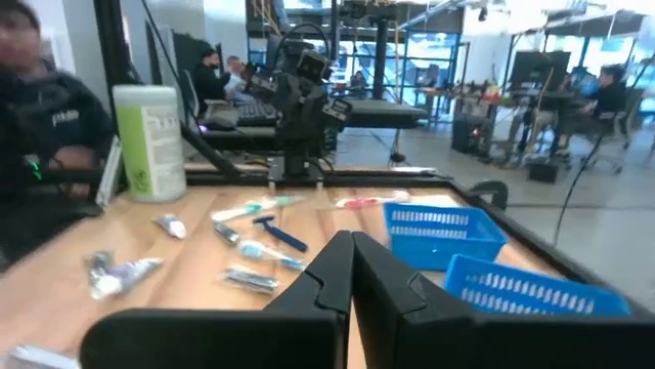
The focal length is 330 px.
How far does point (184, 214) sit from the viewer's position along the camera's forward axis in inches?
23.13

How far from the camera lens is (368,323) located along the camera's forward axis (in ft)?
0.259

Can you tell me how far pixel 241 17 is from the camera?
4464 mm

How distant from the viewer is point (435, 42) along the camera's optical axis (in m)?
4.662

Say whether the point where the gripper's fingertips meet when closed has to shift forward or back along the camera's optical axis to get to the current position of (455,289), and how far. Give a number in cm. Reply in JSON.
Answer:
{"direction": "forward", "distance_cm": 25.6}

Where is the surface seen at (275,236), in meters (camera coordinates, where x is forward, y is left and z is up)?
(0.523, 0.077, -0.078)

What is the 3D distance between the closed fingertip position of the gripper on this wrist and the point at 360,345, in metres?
0.251

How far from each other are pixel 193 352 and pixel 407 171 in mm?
860

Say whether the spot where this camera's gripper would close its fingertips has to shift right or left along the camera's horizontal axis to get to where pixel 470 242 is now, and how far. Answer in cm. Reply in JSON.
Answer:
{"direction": "right", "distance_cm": 17.3}

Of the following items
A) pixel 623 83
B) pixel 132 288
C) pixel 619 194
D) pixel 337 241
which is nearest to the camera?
pixel 337 241

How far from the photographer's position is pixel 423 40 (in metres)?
4.658

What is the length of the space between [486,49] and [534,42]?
60.7cm

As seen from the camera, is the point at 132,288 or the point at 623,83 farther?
the point at 623,83

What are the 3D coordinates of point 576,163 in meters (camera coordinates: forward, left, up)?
(4.376, -3.351, 0.309)

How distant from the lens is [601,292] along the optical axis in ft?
1.051

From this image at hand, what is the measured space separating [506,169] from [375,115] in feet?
12.826

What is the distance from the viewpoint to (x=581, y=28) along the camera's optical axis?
4.269m

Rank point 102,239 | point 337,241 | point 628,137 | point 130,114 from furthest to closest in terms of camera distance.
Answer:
point 628,137
point 130,114
point 102,239
point 337,241

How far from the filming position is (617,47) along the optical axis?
13.529 ft

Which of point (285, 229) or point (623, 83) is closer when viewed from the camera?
point (285, 229)

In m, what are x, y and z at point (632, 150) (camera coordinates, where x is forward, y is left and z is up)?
(4.406, -4.128, 0.490)

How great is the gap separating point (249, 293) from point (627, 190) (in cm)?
480.4

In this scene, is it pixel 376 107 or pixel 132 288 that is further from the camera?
pixel 376 107

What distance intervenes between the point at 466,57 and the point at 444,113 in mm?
833

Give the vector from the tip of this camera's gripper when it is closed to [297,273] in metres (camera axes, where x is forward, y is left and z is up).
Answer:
(0.322, 0.046, -0.093)

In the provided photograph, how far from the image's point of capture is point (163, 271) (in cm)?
42.1

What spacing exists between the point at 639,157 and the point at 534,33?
7.157 feet
